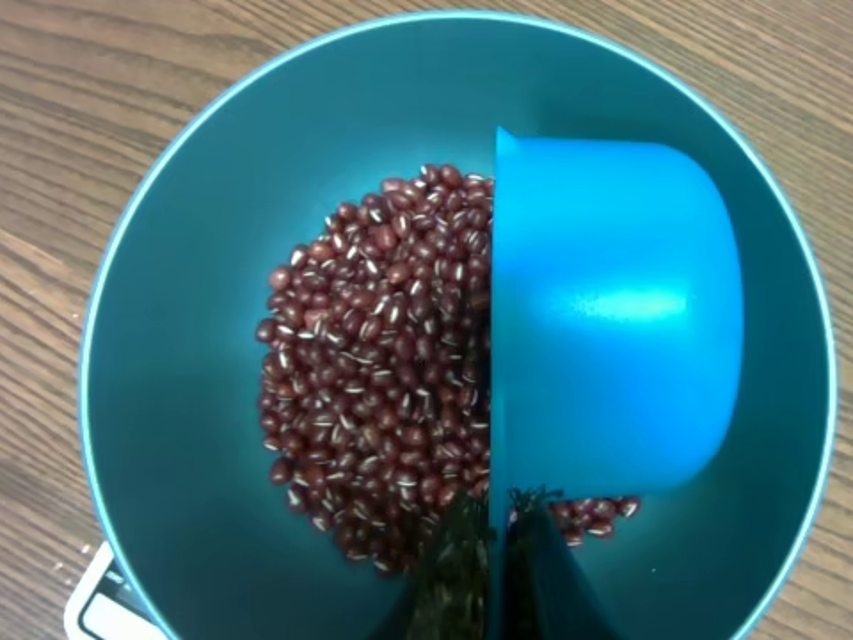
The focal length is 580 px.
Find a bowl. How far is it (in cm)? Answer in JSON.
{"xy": [381, 100], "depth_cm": 15.5}
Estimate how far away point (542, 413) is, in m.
0.10
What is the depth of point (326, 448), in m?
0.17
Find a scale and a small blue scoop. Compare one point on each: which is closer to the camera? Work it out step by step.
Scale: at (96, 603), depth ≈ 19.3 cm
Small blue scoop: at (617, 278), depth ≈ 10.1 cm
Depths: 10.1 < 19.3
Closer to the camera: small blue scoop
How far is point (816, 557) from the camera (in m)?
0.23
